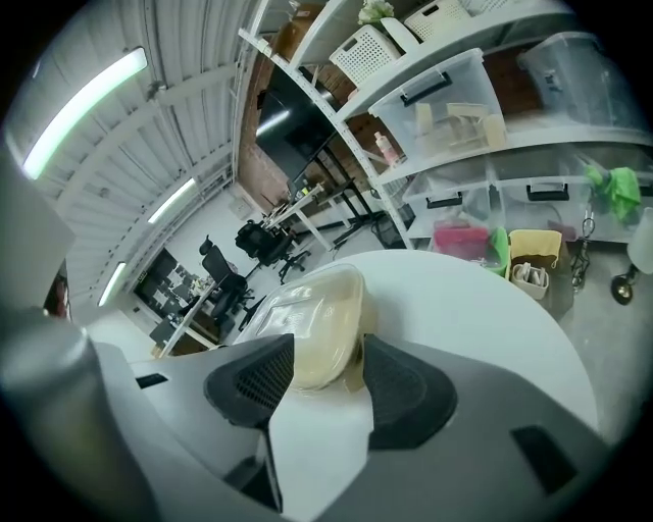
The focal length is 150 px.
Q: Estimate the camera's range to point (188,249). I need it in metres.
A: Approximately 3.62 metres.
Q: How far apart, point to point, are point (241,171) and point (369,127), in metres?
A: Approximately 3.65 metres.
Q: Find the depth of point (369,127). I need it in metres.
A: Approximately 1.10 metres.
